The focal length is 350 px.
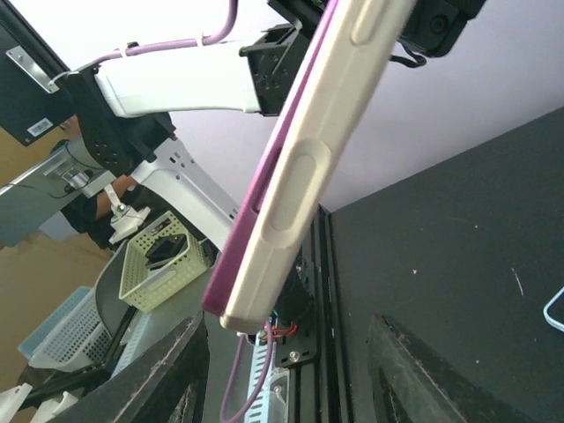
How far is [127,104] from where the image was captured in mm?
361

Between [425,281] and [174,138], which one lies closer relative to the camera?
[174,138]

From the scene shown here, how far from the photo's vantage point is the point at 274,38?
28.2cm

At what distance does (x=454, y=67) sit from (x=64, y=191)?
0.92 metres

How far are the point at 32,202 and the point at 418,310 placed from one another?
0.88m

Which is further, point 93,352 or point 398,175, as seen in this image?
point 93,352

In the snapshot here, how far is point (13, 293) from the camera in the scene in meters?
2.70

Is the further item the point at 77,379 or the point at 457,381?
the point at 77,379

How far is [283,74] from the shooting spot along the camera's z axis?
0.27m

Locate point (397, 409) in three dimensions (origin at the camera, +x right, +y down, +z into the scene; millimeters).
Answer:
(28, 46, 80)

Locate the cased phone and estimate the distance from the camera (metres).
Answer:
(308, 159), 0.068 metres

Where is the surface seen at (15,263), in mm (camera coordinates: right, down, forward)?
(-2180, 426, 2824)

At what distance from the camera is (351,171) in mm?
760

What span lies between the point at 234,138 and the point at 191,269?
329 millimetres

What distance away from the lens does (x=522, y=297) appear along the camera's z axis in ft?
1.30

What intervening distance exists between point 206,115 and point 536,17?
2.017 feet

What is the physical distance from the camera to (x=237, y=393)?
1.687ft

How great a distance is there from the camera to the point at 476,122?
0.67m
